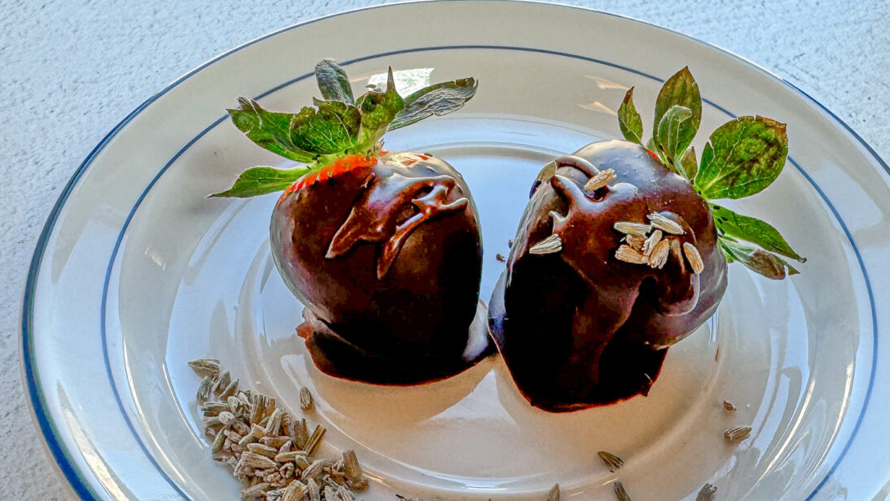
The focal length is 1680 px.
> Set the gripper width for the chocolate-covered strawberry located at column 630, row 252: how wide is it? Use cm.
3.9 centimetres, roughly.
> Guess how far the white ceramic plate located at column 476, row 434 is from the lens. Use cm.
Around 31.4 centimetres.
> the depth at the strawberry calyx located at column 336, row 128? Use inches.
Estimated at 11.7 inches.
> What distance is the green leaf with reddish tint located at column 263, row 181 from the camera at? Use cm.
30.7 centimetres, roughly.
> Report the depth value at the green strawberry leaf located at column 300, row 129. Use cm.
29.7 centimetres or so.
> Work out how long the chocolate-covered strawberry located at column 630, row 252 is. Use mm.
About 63 millimetres, I think.
